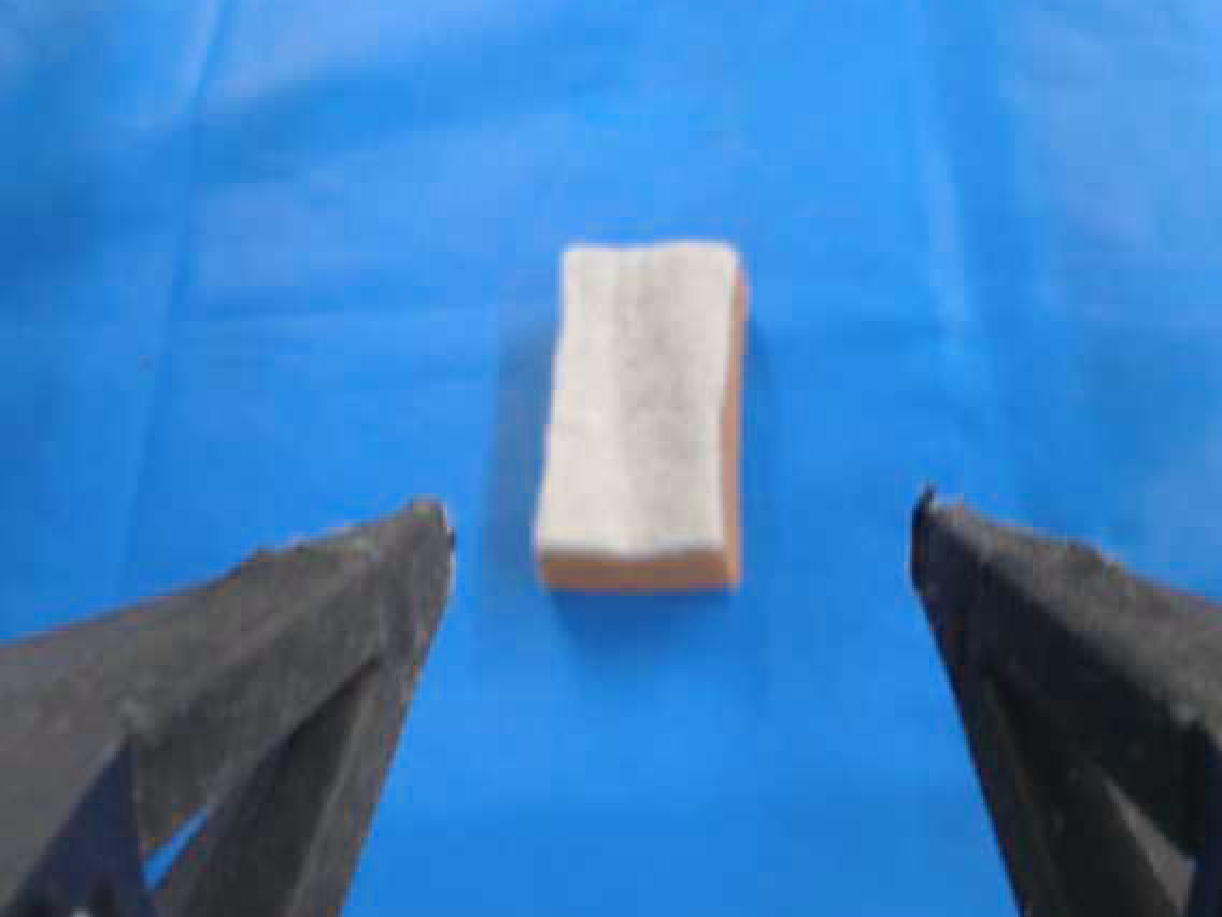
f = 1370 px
the sponge width = 56 mm
viewer distance to the sponge = 389 mm
the sponge real-world length = 109 mm
